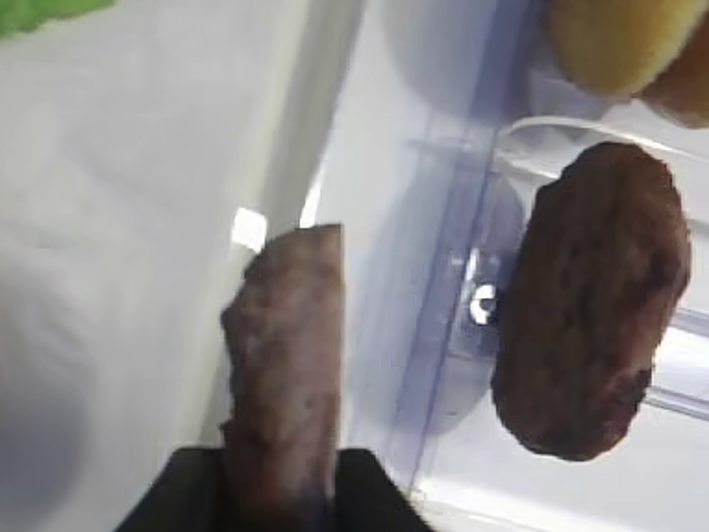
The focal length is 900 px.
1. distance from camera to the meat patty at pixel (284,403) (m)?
0.107 meters
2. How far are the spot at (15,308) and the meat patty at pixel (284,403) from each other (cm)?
19.9 centimeters
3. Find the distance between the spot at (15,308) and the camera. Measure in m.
0.280 meters
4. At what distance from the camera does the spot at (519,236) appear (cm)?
31.7 centimeters
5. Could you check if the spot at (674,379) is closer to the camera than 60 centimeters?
yes
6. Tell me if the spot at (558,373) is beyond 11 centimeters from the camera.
yes
